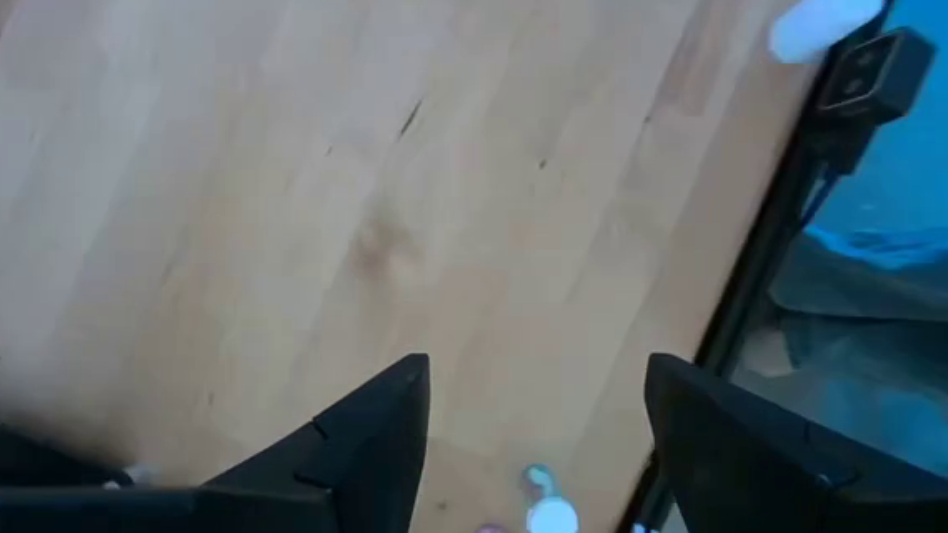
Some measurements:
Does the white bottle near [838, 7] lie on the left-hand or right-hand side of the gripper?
Right.
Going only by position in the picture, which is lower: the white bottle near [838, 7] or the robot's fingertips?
The robot's fingertips.
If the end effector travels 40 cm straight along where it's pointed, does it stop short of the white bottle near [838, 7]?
No.
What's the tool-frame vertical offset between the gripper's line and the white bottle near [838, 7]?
Up by 10.2 cm.
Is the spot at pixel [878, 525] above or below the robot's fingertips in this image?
Below.
